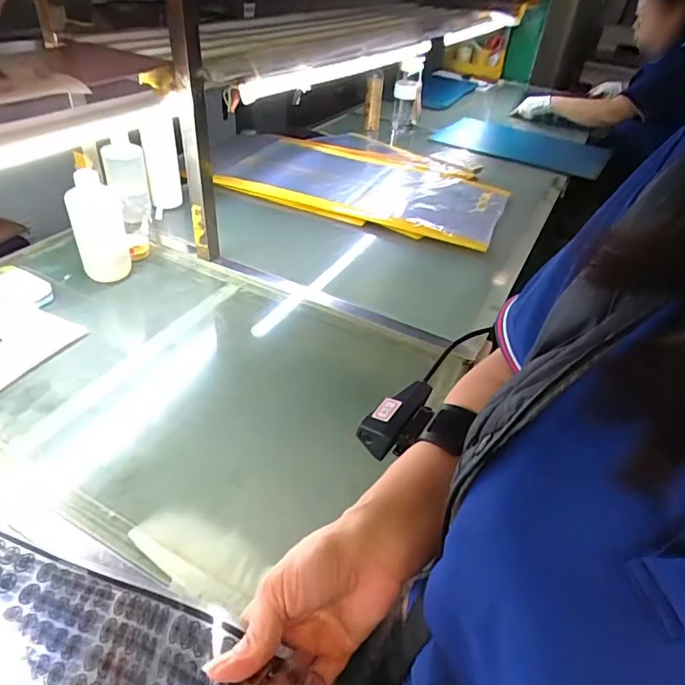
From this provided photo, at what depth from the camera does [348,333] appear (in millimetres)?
803

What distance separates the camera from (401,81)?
156.9cm

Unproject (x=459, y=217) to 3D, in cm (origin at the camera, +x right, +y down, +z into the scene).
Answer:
(27.2, -29.2, 115.5)

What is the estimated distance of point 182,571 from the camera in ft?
1.559

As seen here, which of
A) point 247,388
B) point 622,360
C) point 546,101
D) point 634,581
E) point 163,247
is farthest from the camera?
point 546,101

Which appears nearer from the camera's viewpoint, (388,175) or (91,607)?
(91,607)

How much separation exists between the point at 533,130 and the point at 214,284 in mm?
1539

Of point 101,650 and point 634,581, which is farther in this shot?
point 101,650

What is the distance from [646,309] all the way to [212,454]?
1.618ft

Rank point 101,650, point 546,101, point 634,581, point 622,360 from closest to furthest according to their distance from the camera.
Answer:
point 634,581, point 622,360, point 101,650, point 546,101

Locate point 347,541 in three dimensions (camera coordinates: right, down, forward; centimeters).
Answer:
(0.3, 12.0, 30.0)

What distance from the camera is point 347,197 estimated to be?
3.833ft

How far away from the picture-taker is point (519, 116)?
1.944 m

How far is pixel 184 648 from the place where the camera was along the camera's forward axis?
0.314 meters

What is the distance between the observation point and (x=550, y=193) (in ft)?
4.445

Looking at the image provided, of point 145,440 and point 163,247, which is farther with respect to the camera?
point 163,247

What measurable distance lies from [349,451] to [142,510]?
0.806 feet

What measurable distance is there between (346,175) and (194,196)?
20.65 inches

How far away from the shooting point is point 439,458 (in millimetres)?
340

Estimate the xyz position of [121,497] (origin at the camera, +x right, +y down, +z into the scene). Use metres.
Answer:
(-0.236, 0.166, 0.529)

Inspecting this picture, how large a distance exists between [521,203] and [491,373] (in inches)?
40.79

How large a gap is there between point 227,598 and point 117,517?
0.149 m

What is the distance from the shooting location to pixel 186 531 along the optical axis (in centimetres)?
50.5
